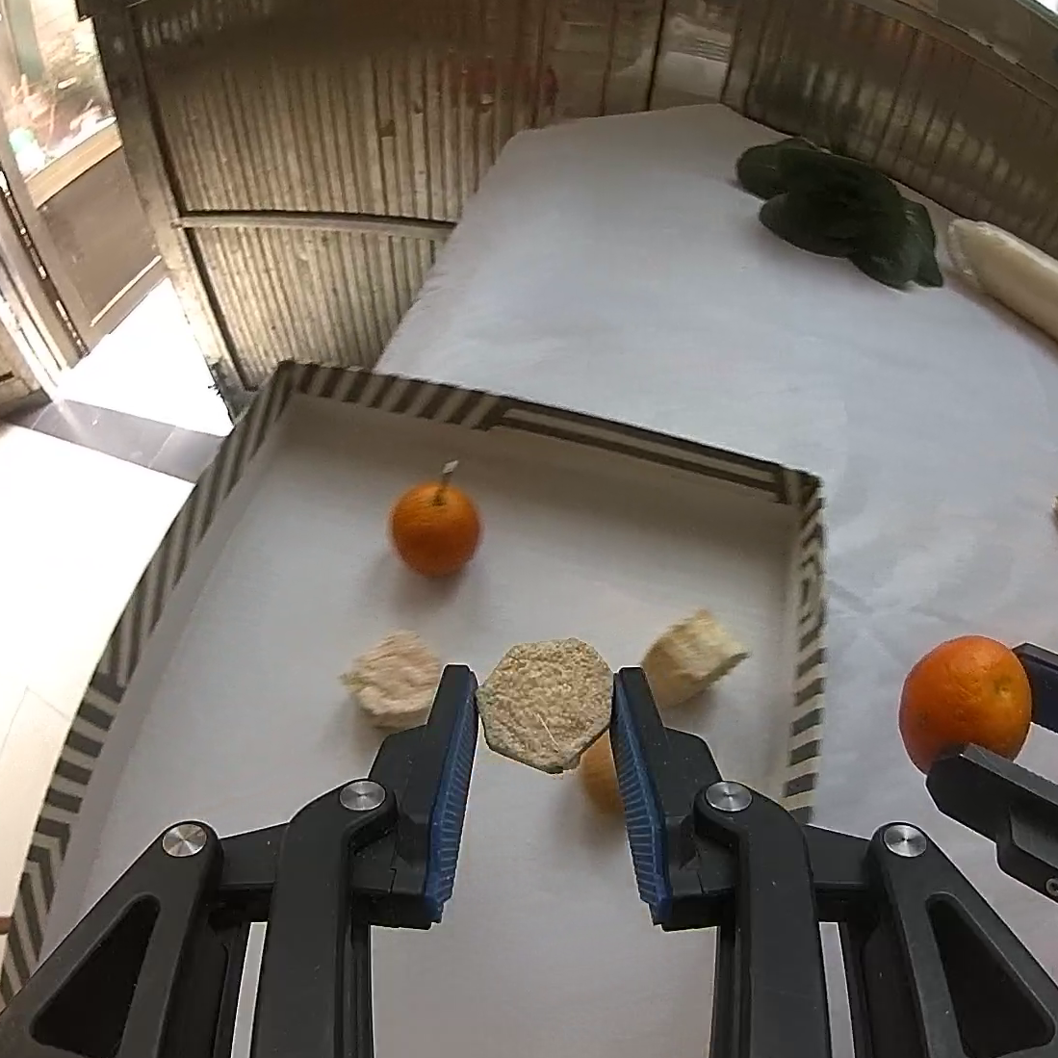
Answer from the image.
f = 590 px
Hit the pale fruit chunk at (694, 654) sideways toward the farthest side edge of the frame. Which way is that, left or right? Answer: left
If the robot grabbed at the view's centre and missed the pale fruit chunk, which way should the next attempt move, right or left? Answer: right
